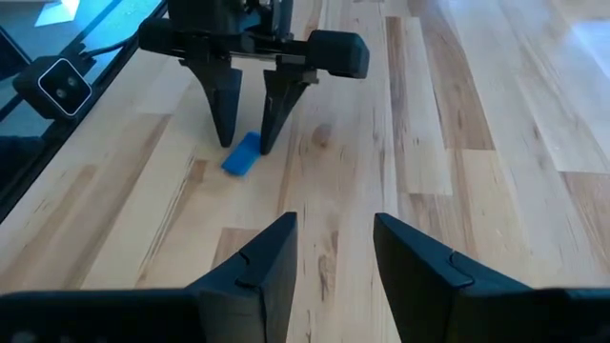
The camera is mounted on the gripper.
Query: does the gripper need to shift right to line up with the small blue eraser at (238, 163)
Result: No.
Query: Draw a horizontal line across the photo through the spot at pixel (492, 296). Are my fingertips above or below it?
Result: In the photo, the fingertips are above the spot at pixel (492, 296).
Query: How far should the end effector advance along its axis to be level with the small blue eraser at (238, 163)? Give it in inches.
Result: Still 6.0in.
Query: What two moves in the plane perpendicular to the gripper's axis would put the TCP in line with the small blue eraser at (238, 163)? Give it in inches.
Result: It's 2.8in to the left and 1.2in down.
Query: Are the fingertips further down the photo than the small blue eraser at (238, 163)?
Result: Yes.
